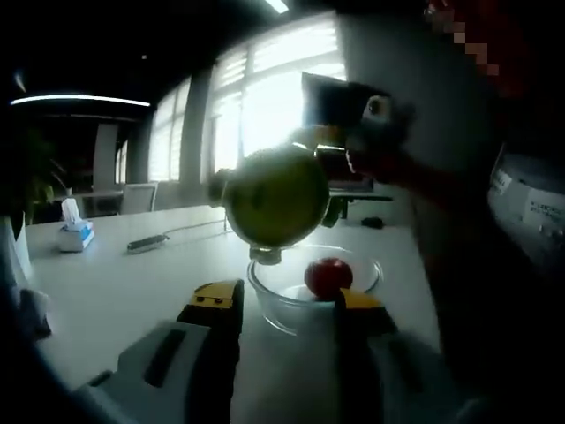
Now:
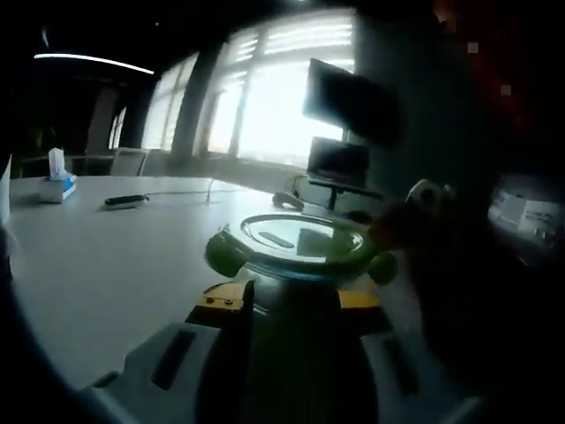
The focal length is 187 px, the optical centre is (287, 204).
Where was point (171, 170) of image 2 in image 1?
[183, 200]
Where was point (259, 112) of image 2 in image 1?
[260, 132]
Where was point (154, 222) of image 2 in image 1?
[180, 260]
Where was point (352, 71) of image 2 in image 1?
[344, 77]
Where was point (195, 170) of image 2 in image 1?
[206, 198]
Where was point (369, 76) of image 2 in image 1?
[361, 79]
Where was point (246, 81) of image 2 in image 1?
[242, 102]
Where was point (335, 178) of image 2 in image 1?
[343, 188]
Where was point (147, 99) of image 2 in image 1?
[147, 131]
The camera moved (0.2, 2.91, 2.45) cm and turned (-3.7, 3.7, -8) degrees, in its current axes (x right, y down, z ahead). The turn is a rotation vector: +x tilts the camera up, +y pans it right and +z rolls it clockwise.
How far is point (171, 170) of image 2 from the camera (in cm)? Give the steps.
Match in image 1: (183, 200)
Lens distortion: too large to triangulate
Depth by eye: about 226.4 cm
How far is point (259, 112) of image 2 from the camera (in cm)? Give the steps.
Match in image 1: (260, 132)
Lens distortion: too large to triangulate
Depth by eye: about 165.7 cm
